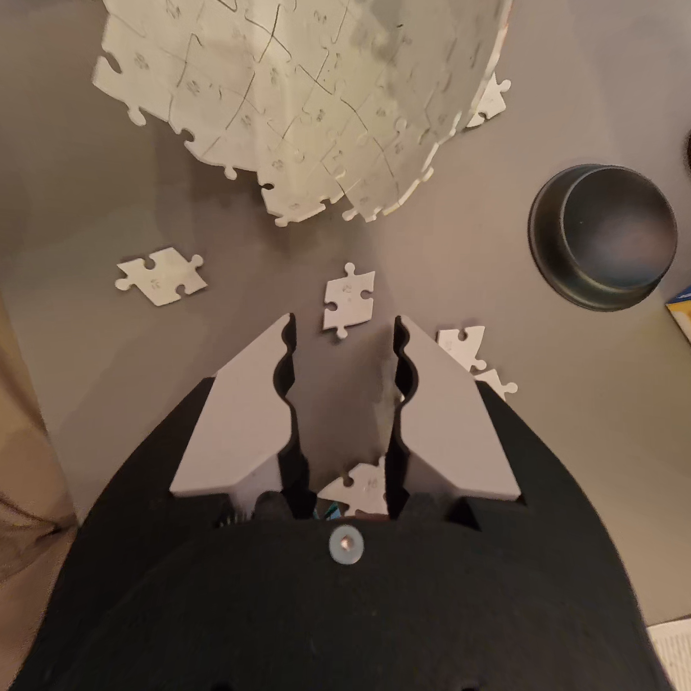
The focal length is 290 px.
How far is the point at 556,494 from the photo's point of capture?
0.062m

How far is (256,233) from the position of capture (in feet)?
0.514

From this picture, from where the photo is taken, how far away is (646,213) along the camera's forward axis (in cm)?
16.6

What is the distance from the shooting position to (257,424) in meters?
0.076

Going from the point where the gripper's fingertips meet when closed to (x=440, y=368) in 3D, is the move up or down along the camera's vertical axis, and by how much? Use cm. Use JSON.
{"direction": "down", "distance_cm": 2.3}

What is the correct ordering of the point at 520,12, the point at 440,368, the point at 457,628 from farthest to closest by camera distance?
the point at 520,12, the point at 440,368, the point at 457,628

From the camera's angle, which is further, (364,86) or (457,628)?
(364,86)

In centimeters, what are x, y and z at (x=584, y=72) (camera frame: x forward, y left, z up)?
(18.5, -15.2, 17.4)

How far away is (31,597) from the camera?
0.149 meters

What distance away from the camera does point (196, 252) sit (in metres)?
0.153

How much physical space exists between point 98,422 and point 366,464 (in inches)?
5.29

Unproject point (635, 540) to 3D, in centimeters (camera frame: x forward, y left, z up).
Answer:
(16.4, -16.4, -11.0)

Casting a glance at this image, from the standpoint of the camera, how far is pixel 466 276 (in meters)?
0.167

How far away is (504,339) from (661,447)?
114mm

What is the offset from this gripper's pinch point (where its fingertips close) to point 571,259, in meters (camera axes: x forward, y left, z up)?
(0.009, -0.125, 0.033)

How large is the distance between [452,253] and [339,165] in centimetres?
7.8

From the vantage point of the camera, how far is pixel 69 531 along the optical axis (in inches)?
7.00

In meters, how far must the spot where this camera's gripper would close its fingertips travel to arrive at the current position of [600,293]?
0.145

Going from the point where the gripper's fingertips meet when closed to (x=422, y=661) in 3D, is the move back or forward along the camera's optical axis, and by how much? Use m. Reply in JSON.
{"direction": "back", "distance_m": 0.114}

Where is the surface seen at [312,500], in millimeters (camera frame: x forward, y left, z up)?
(149, 17, -79)

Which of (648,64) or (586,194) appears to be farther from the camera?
(648,64)

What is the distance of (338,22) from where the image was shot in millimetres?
128

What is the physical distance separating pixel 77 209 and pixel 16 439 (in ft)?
0.402

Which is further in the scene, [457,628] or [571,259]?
[571,259]

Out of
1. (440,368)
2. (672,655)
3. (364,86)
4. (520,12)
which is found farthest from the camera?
(520,12)

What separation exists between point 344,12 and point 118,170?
132 mm

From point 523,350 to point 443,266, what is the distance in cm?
6.7
